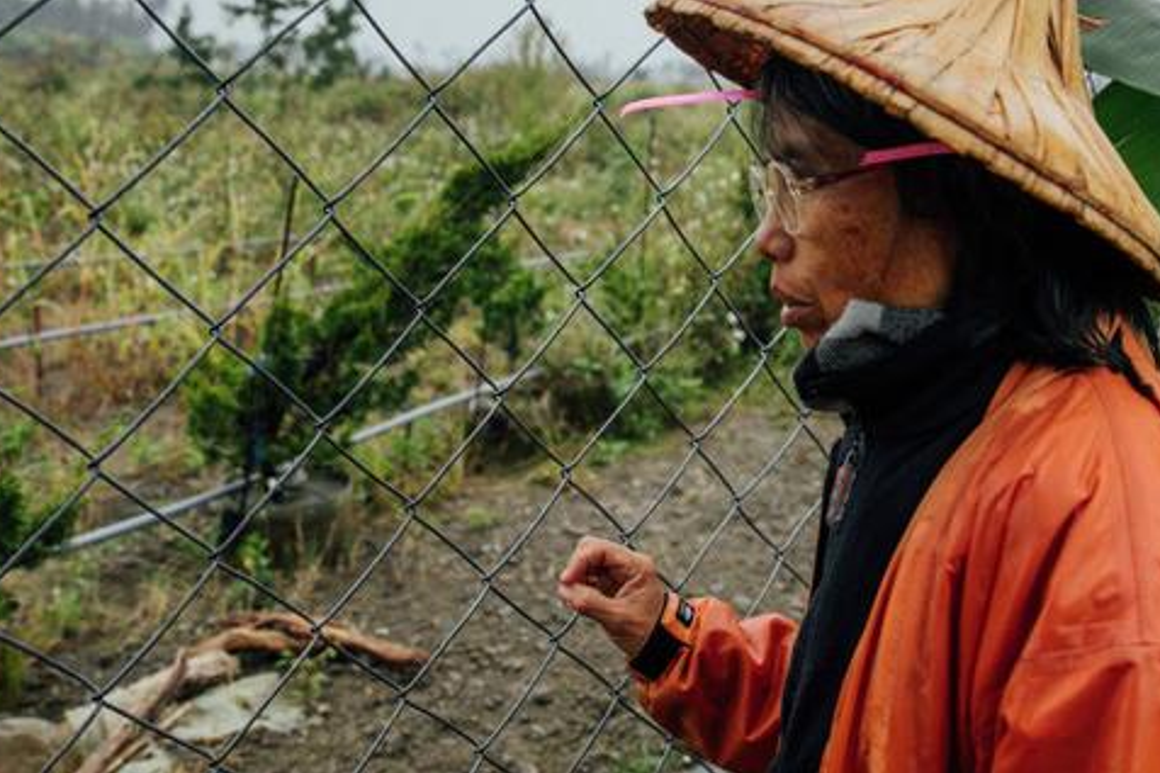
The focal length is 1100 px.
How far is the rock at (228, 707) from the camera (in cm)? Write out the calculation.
Edge pixels: (166, 725), (303, 707)
Actual size ≈ 34.3 cm
Apparent size = √((303 - 166)² + (725 - 707)²) = 138 px
Distance = focal length × actual size / apparent size = 1100 × 34.3 / 138 = 273.4 cm
